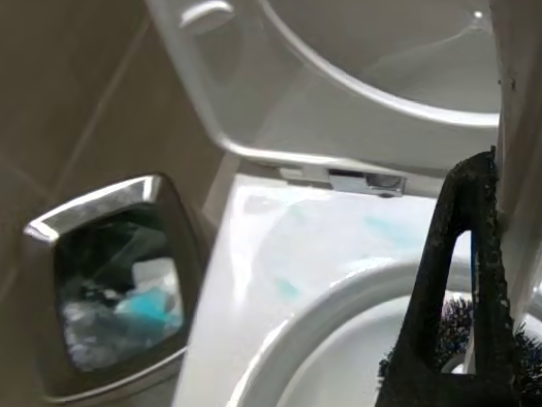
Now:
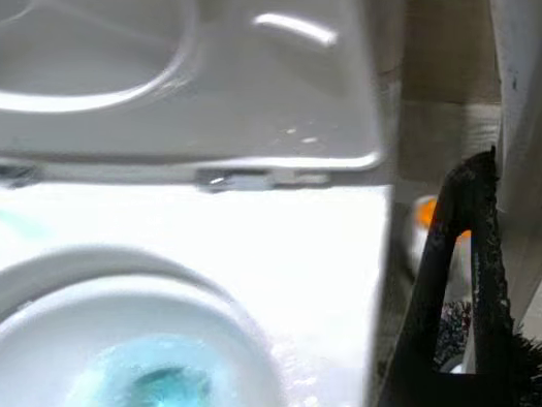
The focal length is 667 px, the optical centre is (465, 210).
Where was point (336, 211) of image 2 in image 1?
out of view
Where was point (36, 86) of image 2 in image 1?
[460, 103]
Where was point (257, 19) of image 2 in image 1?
out of view
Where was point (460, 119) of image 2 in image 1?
out of view
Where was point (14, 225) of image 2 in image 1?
[384, 232]
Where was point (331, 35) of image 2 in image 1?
out of view
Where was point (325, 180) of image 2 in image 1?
out of view
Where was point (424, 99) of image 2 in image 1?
out of view
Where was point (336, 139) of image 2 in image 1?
out of view
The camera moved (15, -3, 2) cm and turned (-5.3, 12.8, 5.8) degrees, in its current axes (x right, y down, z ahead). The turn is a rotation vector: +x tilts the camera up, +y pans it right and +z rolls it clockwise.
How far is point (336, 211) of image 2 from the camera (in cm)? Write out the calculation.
Same point in image 1: out of view, so can't triangulate
Estimated depth ≈ 51.3 cm
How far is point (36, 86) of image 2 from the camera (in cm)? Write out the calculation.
Same point in image 1: (460, 103)
Lens distortion: small
Corrected for the turn = (460, 103) rotated by (5.3, -12.8, -5.8) degrees = (292, 43)
Shift in x = 292 − 36 = 256 px
Pixels from centre = 292 − 465 = -173 px
Depth = (focal length × move right − pixels from centre × move ahead) / shift = (667 × 15 − (-173) × 2) / 256 = (10005 − (-346)) / 256 = 10351 / 256 = 40.4 cm
